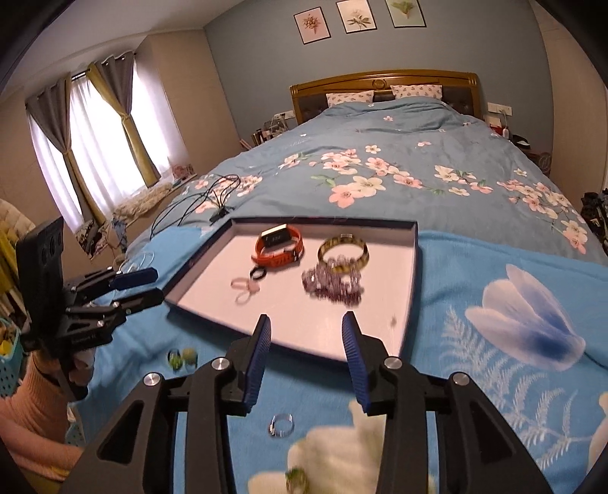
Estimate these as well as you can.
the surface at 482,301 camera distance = 18.3 centimeters
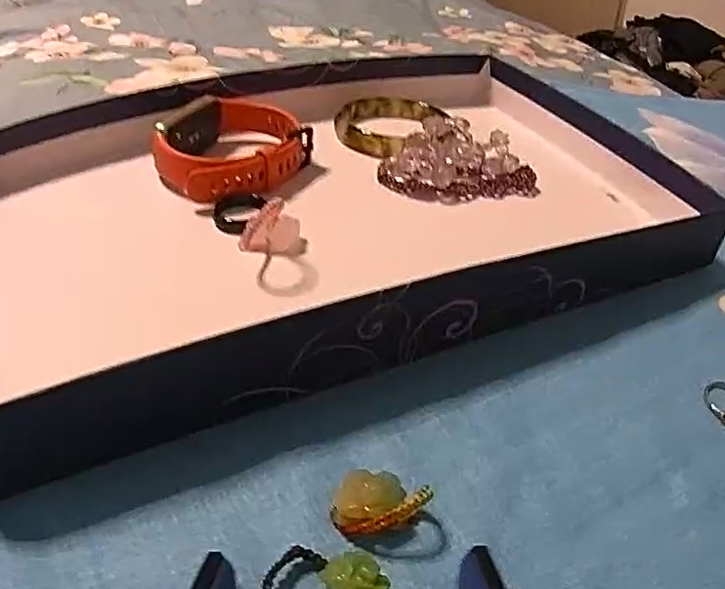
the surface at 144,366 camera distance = 13.1 centimeters
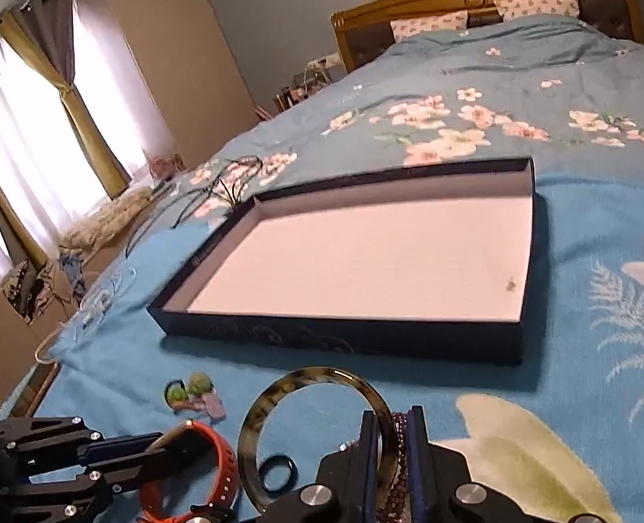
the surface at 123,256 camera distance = 102.5 centimeters
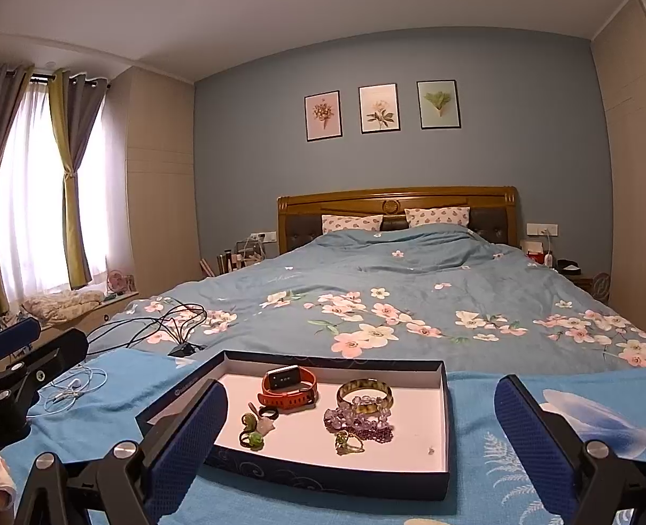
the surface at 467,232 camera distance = 189.3 centimeters
